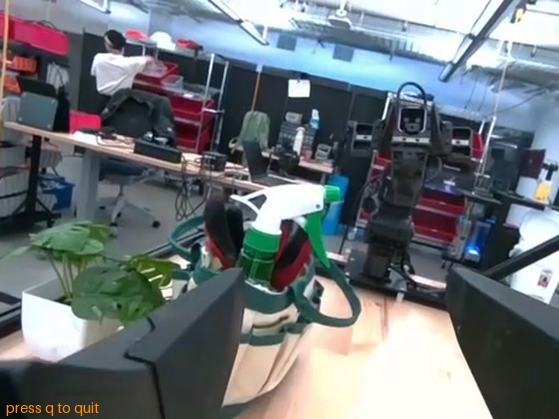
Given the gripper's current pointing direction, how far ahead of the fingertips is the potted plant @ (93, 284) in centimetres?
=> 20.1 cm
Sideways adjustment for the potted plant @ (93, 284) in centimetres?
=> 20.2 cm to the left
